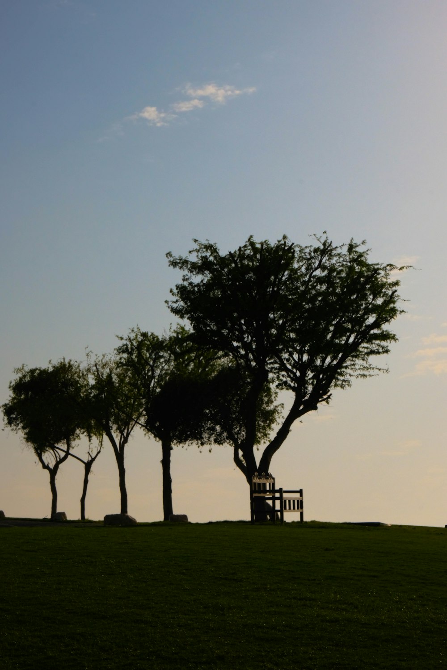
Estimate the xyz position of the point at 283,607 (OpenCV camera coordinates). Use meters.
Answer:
(1.22, 5.59, 15.63)

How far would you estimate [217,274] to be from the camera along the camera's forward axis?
5147 centimetres

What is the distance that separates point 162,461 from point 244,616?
149ft

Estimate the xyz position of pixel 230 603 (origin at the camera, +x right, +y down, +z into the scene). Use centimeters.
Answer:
(14, 555, 1575)

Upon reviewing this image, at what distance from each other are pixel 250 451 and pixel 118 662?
37230 millimetres

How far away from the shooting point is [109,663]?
12.5 metres

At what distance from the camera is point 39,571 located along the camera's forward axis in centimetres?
1886

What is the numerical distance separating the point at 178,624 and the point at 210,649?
55.6 inches

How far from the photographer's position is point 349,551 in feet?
78.0

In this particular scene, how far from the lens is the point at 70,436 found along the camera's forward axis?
7138cm

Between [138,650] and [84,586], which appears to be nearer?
[138,650]

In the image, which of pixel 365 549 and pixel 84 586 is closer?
pixel 84 586

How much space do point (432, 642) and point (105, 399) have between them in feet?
180

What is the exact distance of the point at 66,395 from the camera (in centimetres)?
7056

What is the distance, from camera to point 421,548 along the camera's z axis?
26188mm

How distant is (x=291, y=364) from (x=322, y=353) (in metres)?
2.47

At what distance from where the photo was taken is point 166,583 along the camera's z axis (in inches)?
690

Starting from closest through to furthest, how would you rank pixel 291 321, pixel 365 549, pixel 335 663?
pixel 335 663 < pixel 365 549 < pixel 291 321

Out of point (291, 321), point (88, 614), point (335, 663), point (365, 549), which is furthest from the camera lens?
point (291, 321)

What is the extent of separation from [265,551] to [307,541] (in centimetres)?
408

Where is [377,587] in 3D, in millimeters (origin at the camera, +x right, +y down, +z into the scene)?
(3598, 5923, 17891)

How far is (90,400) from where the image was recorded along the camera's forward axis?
68.1 meters

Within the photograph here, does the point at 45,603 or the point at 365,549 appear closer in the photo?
the point at 45,603
